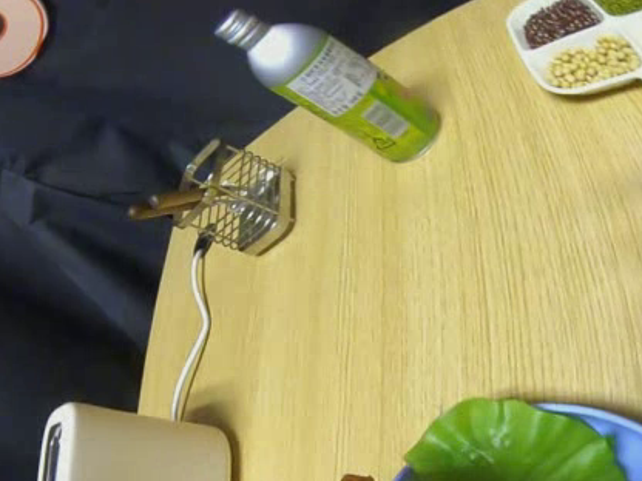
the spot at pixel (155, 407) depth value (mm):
598
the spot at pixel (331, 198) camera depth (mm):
487
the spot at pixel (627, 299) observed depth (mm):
223
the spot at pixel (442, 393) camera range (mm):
281
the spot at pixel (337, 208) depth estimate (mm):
469
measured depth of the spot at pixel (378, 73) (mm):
366
